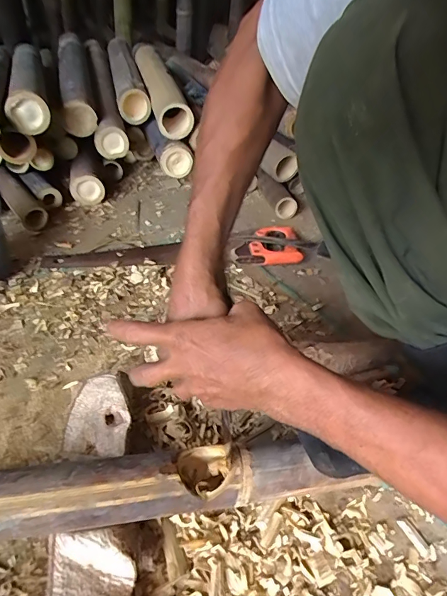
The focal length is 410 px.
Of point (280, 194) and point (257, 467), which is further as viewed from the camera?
point (280, 194)

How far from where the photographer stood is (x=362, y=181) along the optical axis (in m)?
0.25

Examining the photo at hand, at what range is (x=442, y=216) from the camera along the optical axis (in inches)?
9.08

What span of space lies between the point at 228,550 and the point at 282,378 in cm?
23.8

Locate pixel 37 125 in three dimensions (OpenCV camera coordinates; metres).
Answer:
(-0.347, -0.321, 0.766)

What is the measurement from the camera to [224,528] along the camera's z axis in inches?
17.31

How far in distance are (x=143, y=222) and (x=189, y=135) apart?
0.690ft

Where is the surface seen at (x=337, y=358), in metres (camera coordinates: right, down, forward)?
(0.161, 0.085, 0.578)

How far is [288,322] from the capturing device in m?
0.71

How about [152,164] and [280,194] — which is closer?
[280,194]

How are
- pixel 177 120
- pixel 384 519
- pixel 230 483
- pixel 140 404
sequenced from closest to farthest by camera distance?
pixel 230 483, pixel 384 519, pixel 140 404, pixel 177 120

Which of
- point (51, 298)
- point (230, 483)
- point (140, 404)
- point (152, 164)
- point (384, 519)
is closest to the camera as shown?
point (230, 483)

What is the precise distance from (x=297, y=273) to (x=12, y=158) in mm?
602

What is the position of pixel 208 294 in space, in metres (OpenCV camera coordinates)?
(-0.014, -0.003, 0.378)

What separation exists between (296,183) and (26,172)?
638 mm

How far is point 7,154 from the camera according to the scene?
0.78 meters

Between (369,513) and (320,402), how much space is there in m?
0.27

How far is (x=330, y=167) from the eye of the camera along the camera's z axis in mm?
248

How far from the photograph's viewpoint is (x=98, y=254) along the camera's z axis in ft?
2.62

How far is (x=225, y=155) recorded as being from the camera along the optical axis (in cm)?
38.5

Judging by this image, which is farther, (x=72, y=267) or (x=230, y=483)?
(x=72, y=267)

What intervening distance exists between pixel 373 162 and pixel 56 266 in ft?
2.12

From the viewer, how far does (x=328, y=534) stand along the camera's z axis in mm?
446
